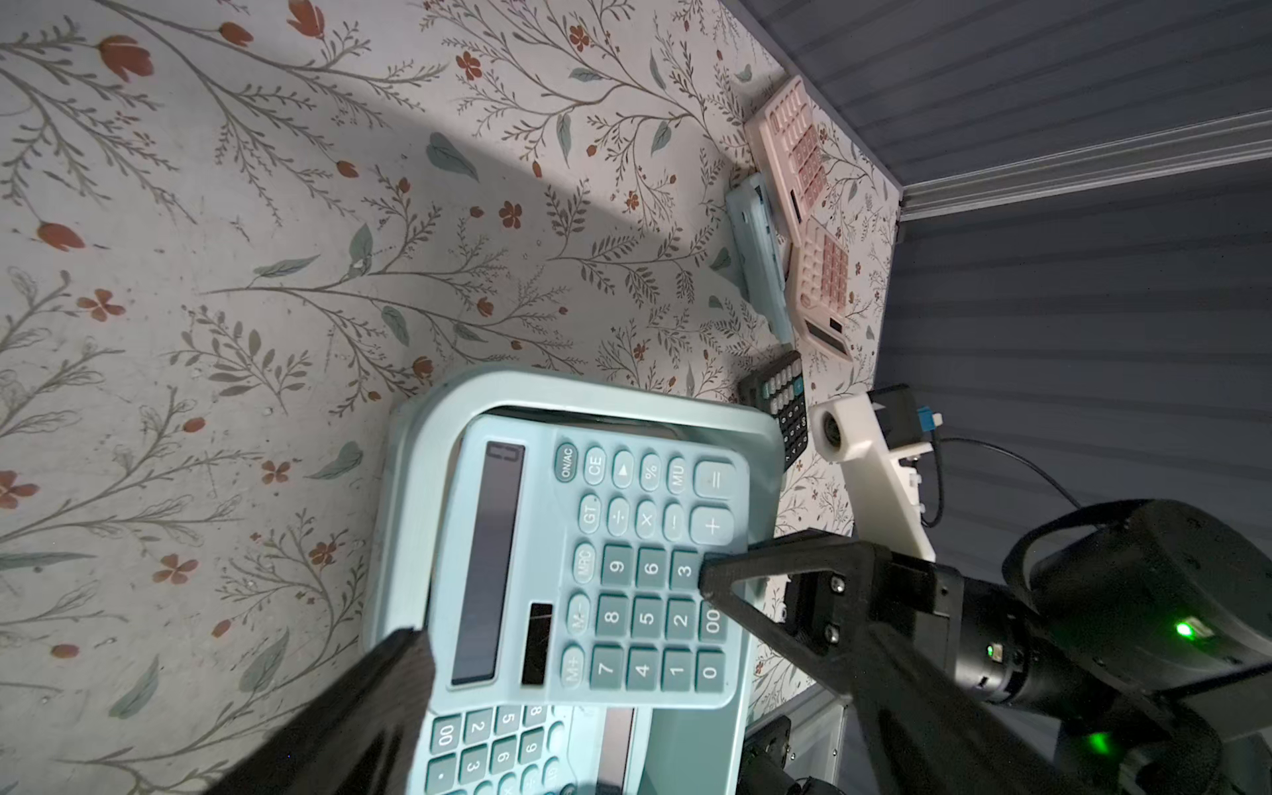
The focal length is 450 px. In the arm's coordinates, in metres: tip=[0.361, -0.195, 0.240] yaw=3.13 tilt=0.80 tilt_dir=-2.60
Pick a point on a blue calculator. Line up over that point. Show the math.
Blue calculator: pixel (585, 523)
Spot straight below the gripper: (462, 520)
Error right in the image ≈ 0.050 m
Error up in the image ≈ -0.010 m
Image right, in the arm's axes = (cos(yaw), sin(yaw)) = (cos(3.13), sin(3.13)) = (-1.000, 0.012)
Image up, in the arm's axes = (-sin(yaw), cos(yaw)) = (-0.012, -1.000)
Move = error right × image right + error up × image up = 0.050 × (-1.000, 0.012) + (-0.010) × (-0.012, -1.000) = (-0.050, 0.011) m
Goal = tip + move = (0.361, -0.195) + (-0.050, 0.011) = (0.311, -0.184) m
Length of the move = √((-0.050)² + 0.011²) = 0.051 m
Already lined up (within 0.02 m)? 0.051 ≥ 0.02, so no
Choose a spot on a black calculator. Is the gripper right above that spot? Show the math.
Black calculator: pixel (770, 390)
Spot straight below the gripper: (462, 520)
Error right in the image ≈ 0.353 m
Error up in the image ≈ 0.023 m
Image right, in the arm's axes = (cos(yaw), sin(yaw)) = (cos(3.13), sin(3.13)) = (-1.000, 0.012)
Image up, in the arm's axes = (-sin(yaw), cos(yaw)) = (-0.012, -1.000)
Move = error right × image right + error up × image up = 0.353 × (-1.000, 0.012) + 0.023 × (-0.012, -1.000) = (-0.353, -0.019) m
Goal = tip + move = (0.361, -0.195) + (-0.353, -0.019) = (0.008, -0.214) m
Length of the move = √((-0.353)² + (-0.019)²) = 0.354 m
Lined up (within 0.02 m)? 0.354 ≥ 0.02, so no
